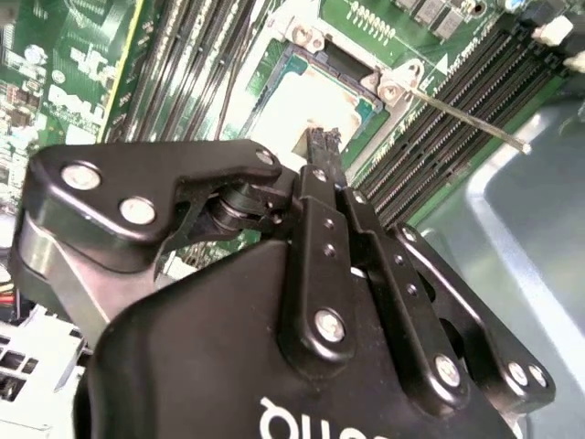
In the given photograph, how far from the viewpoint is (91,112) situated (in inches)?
7.00

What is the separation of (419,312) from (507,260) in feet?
0.306

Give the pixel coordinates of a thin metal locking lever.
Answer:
(467,119)

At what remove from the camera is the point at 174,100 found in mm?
169

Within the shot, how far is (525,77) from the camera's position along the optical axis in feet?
0.523

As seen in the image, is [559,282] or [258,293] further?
[559,282]

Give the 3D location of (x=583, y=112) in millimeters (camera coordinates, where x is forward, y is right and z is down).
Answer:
(153, 125, -45)

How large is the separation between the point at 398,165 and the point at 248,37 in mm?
96

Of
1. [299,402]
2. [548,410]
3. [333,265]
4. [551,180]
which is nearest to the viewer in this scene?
[299,402]

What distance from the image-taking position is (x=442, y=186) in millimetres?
195

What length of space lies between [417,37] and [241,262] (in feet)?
0.426

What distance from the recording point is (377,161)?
18.8 cm

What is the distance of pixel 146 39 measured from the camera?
0.472 ft

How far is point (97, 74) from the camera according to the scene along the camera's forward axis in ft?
0.545

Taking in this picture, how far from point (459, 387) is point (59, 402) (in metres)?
0.209

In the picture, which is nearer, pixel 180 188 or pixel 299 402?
pixel 299 402

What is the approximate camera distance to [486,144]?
18.2 cm

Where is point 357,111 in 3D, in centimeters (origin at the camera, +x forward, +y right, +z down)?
(16.9, 3.1, -5.0)
